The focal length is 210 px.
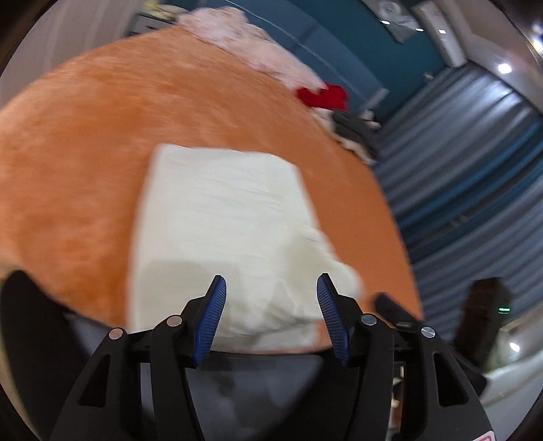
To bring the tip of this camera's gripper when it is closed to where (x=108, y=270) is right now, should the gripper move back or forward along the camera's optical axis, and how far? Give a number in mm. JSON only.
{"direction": "forward", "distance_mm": 76}

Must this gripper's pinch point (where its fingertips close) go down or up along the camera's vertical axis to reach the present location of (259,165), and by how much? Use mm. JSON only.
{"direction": "up", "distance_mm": 132}

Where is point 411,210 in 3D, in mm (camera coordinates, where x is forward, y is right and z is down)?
(1485, 1171, -152)

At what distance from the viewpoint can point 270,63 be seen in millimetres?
1080

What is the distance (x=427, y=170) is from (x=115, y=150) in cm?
202.6

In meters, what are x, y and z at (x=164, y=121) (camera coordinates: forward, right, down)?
(0.393, -0.249, -0.247)

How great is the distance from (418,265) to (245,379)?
1563 millimetres

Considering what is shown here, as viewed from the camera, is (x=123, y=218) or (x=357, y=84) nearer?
(x=123, y=218)

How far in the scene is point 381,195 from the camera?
128.1 cm

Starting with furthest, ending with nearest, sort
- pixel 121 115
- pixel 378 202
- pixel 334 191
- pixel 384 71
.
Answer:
pixel 384 71
pixel 378 202
pixel 334 191
pixel 121 115

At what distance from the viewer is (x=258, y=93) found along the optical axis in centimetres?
82.2

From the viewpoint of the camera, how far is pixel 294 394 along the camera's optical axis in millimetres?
301

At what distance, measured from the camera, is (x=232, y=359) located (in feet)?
0.931

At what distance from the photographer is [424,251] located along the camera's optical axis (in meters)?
1.303

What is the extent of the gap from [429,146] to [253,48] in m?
1.688

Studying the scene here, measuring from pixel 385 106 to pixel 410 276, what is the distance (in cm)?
193.5

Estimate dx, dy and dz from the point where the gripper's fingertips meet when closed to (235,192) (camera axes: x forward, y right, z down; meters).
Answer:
(0.134, -0.048, -0.080)

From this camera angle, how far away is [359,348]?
0.222 ft

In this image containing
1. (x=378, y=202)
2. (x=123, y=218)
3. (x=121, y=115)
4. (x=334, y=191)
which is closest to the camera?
(x=123, y=218)

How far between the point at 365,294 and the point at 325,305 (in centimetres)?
53.6

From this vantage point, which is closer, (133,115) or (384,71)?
(133,115)

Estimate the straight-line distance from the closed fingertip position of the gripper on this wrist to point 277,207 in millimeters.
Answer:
157

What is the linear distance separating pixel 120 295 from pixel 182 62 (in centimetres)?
83.9

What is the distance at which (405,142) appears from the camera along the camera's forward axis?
1.679 meters

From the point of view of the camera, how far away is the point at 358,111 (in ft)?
5.868

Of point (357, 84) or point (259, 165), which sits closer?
point (259, 165)

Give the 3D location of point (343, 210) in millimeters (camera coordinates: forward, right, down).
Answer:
(734, 258, -66)
